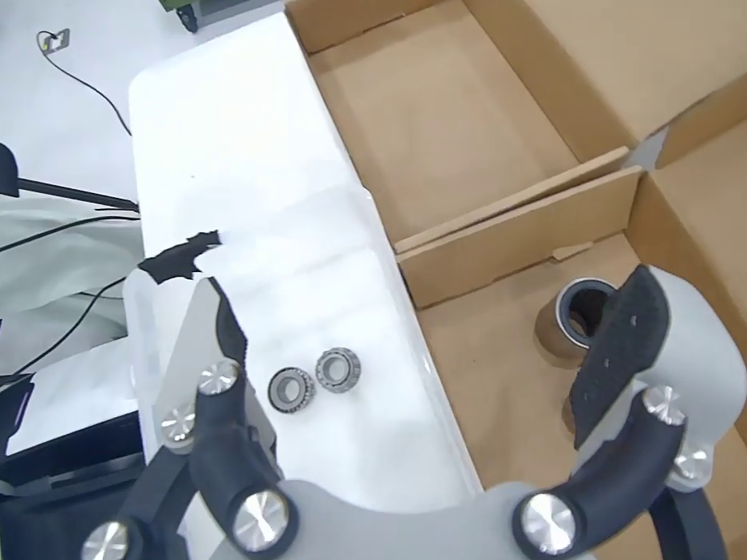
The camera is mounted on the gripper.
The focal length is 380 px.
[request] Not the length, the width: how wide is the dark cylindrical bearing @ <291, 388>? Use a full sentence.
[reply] Side to side, the width of the dark cylindrical bearing @ <291, 388> is about 39 mm.
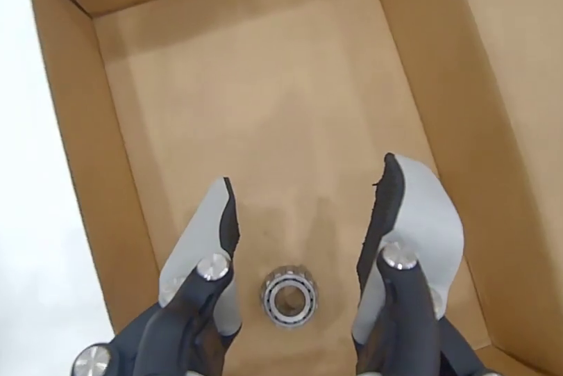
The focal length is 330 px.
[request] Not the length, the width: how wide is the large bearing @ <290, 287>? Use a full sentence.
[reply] Side to side, the width of the large bearing @ <290, 287> is about 34 mm.
